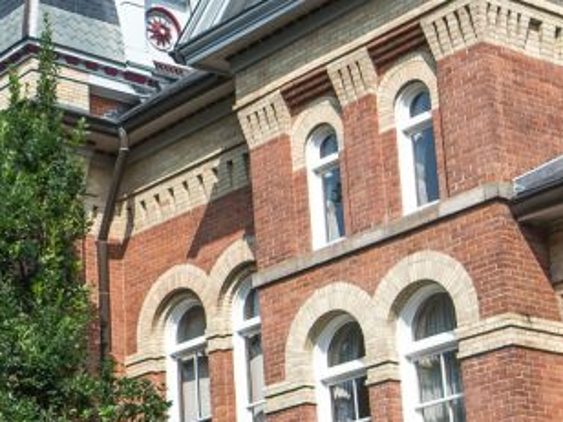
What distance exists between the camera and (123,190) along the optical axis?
22.3m

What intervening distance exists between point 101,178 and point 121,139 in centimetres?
64

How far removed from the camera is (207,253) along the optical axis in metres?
20.9

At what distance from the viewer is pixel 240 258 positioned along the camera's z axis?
20.4 metres

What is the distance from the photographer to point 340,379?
18.5 meters

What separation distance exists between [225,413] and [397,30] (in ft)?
15.3

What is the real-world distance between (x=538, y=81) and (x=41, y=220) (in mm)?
5367

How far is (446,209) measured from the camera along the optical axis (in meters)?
17.5

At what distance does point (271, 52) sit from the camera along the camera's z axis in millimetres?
19595

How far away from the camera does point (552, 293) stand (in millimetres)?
17522

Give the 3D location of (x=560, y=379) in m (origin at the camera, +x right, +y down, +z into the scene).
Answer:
(2.42, 1.50, 17.20)

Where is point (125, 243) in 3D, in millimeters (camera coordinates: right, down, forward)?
(-1855, 387, 22237)

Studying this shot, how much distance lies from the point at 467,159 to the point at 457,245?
781 mm

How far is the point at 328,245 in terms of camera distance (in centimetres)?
1864

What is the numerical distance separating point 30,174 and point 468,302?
5421 millimetres

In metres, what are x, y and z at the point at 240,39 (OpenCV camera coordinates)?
(-0.45, -1.78, 19.65)

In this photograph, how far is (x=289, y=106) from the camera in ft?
63.4

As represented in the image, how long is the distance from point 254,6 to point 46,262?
344 centimetres
